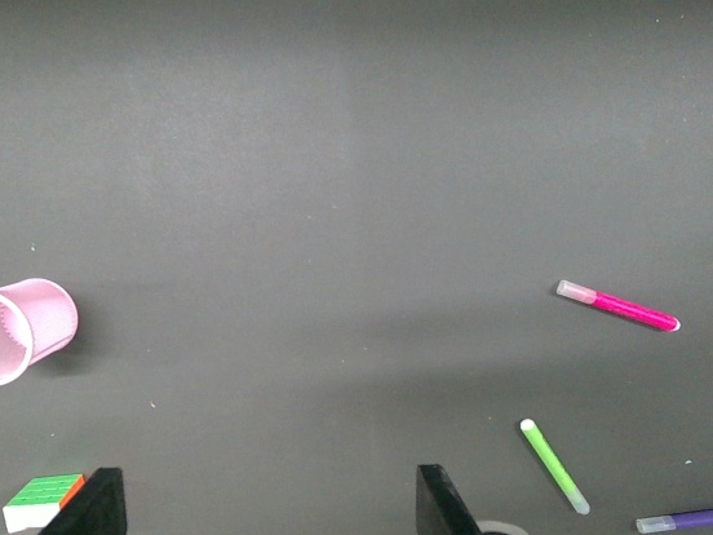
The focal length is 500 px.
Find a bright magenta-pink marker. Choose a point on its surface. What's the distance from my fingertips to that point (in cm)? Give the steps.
Where the fingertips would meet: at (272, 498), depth ≈ 16.4 cm
Bright magenta-pink marker: at (607, 303), depth ≈ 51.2 cm
Ahead = object depth - fingertip depth = 51.2 - 16.4 = 34.8 cm
Right of the fingertips ≈ 32.4 cm
Down from the fingertips ≈ -6.9 cm
Distance = sqrt(ahead^2 + right^2 + down^2) = sqrt(34.8^2 + 32.4^2 + (-6.9)^2) = 48.0 cm
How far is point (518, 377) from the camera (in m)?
0.540
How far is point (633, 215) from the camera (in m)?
0.502
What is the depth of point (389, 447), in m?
0.561
